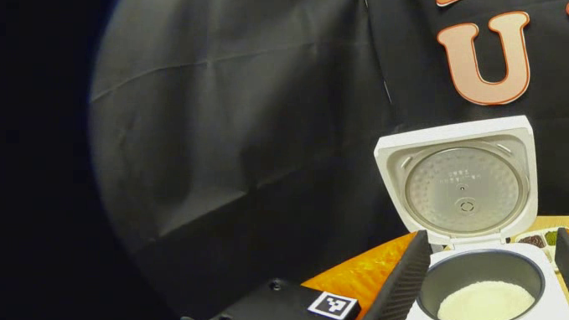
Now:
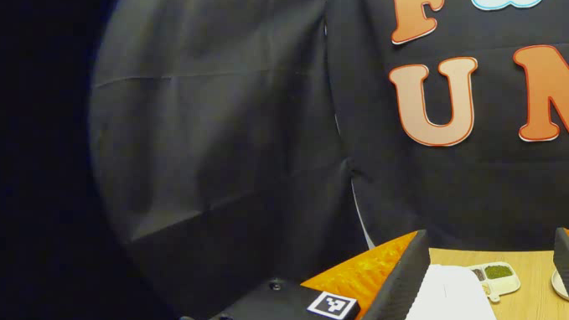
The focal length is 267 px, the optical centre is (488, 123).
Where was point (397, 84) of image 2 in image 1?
[446, 45]
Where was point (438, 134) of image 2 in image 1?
[493, 92]
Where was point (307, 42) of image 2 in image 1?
[348, 14]
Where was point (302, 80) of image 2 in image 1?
[347, 51]
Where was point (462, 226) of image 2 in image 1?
hidden
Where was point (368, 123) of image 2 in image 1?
[420, 89]
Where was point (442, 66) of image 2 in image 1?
[492, 23]
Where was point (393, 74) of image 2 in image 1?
[441, 36]
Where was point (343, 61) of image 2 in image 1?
[388, 29]
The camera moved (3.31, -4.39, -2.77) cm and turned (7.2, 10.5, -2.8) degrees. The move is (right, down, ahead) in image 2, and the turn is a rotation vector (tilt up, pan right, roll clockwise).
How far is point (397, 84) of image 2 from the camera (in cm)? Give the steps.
Same point in image 1: (446, 45)
Lens distortion: too large to triangulate
Depth ~ 88.9 cm
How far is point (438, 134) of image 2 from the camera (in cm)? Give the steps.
Same point in image 1: (493, 92)
Lens distortion: small
With the camera's turn undone = (493, 92) rotated by (-7.2, -10.5, 2.8) degrees = (444, 125)
Disparity in y = 125 - 134 = -9 px, too small to triangulate
Depth ~ 86.4 cm
